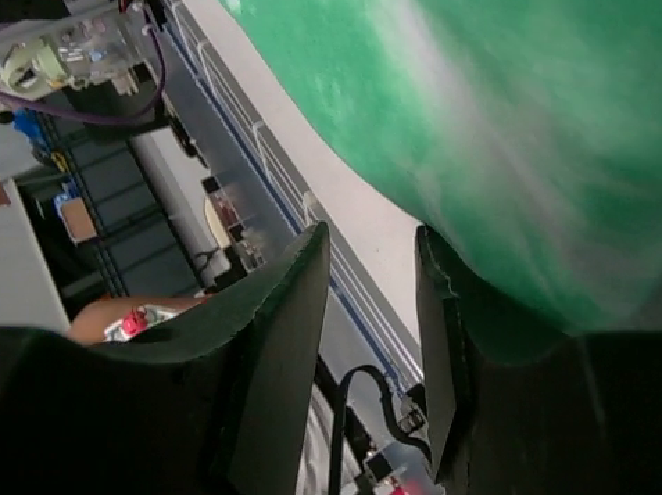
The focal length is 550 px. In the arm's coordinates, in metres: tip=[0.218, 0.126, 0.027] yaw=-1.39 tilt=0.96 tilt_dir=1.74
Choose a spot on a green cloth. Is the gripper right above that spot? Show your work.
Green cloth: at (551, 39)
Where the gripper would land: (397, 225)
Offset right in the picture ≈ 0.031 m
Offset up in the picture ≈ 0.079 m
Picture right, in the arm's axes = (cos(yaw), sin(yaw)) = (cos(-1.39), sin(-1.39)) = (0.180, -0.984)
Picture up, in the arm's axes = (-sin(yaw), cos(yaw)) = (0.984, 0.180)
Move = offset right × picture right + offset up × picture up = 0.031 × (0.180, -0.984) + 0.079 × (0.984, 0.180) = (0.083, -0.016) m
New position = tip + move = (0.218, 0.126) + (0.083, -0.016) = (0.301, 0.110) m
Distance to move = √(0.083² + (-0.016)²) = 0.085 m
Lined up (within 0.02 m)? 0.085 ≥ 0.02, so no
